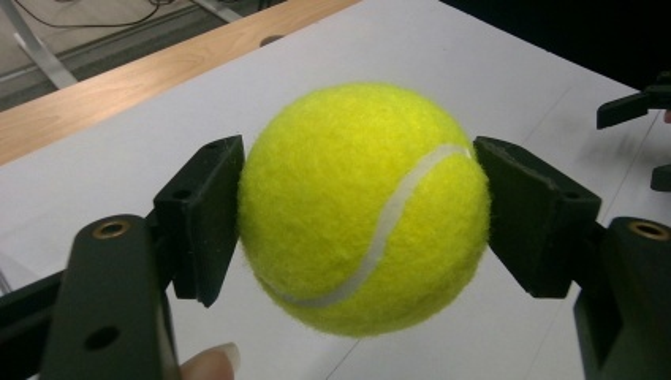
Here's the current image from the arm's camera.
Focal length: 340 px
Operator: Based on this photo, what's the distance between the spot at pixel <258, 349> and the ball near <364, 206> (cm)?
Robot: approx 17.3cm
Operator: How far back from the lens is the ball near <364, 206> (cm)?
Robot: Depth: 7.6cm.
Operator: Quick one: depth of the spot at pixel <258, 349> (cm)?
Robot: The depth is 21.0cm.
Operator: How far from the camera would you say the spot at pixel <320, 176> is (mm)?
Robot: 78mm.
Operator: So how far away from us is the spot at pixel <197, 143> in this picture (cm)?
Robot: 31.2cm from the camera.
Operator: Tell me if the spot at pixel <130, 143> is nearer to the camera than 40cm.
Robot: Yes.
